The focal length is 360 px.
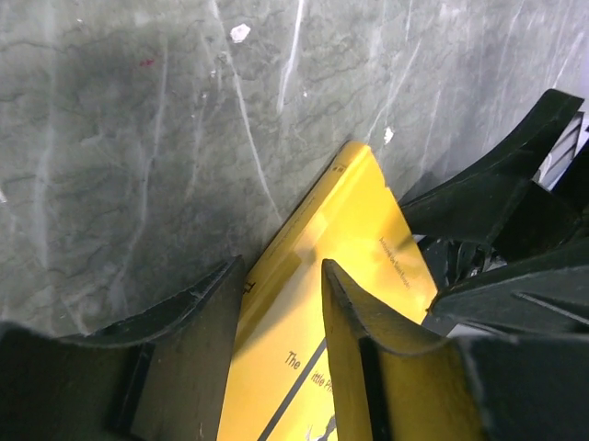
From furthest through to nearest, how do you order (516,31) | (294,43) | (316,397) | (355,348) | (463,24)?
1. (516,31)
2. (463,24)
3. (316,397)
4. (294,43)
5. (355,348)

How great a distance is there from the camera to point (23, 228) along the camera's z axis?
98 millimetres

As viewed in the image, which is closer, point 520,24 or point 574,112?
point 574,112

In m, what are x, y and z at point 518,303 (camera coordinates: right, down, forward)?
(0.099, 0.036, 0.157)

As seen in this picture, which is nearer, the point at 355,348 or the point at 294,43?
the point at 355,348

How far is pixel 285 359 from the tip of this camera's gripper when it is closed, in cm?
4.9

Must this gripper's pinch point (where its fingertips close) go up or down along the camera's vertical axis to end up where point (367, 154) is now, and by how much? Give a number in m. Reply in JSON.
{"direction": "up", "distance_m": 0.050}

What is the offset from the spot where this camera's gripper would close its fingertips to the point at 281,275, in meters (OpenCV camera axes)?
(0.001, 0.004, 0.003)

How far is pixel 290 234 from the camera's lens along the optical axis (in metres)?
0.16

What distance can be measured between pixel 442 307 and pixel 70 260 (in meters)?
0.15

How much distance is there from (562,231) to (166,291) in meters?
0.20

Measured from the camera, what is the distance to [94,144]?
104 mm

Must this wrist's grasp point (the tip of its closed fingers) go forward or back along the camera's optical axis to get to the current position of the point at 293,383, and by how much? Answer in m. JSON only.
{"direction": "forward", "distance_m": 0.025}

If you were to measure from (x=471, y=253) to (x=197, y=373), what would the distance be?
29.5 cm

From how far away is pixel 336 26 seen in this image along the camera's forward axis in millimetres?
154

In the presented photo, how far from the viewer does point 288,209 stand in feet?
0.54

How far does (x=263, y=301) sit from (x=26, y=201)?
8.9cm

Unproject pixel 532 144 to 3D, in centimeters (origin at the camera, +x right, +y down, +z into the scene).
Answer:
(13.5, -4.4, 20.1)

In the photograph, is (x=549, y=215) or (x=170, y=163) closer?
(x=170, y=163)

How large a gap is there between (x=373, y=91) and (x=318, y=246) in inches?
3.36

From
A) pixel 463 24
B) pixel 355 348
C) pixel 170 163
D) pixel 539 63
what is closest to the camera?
pixel 355 348

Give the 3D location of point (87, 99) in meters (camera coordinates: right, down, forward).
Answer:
(-0.057, -0.034, 0.100)

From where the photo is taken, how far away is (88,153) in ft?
0.34

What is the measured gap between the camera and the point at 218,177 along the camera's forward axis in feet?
0.44

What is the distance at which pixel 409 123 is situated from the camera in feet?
0.70

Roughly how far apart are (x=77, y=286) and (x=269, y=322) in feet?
0.24

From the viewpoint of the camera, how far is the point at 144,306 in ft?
0.42
